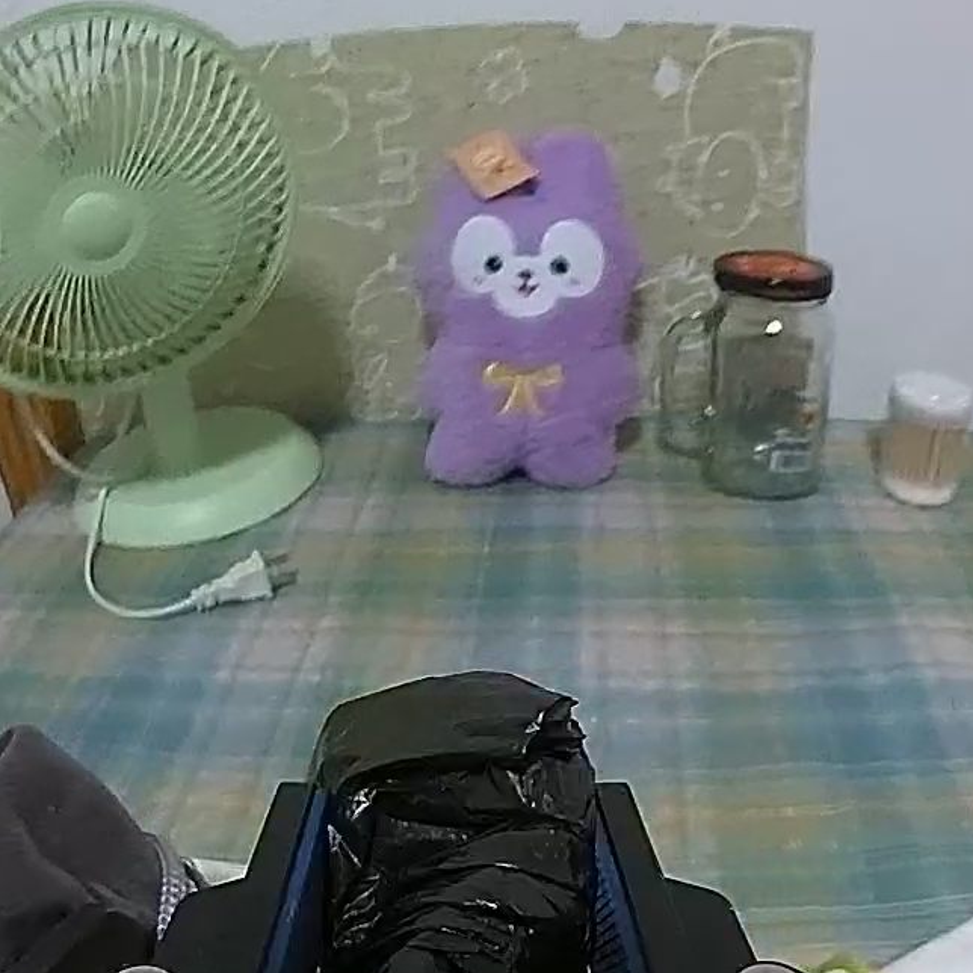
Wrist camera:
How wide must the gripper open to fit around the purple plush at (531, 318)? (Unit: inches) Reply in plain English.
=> The span of the purple plush at (531, 318) from edge to edge is 5.1 inches.
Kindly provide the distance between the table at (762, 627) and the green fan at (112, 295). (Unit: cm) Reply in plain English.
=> A straight line from the table at (762, 627) to the green fan at (112, 295) would be 36.4 centimeters long.
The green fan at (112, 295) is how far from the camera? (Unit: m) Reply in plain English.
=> Seen from the camera, the green fan at (112, 295) lies at a depth of 0.431 meters.
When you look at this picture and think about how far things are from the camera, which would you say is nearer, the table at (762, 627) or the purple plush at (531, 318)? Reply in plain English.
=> Checking the table at (762, 627) against the purple plush at (531, 318), the one with less depth is the table.
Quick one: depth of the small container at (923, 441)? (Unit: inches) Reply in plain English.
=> The small container at (923, 441) is at a depth of 20.0 inches.
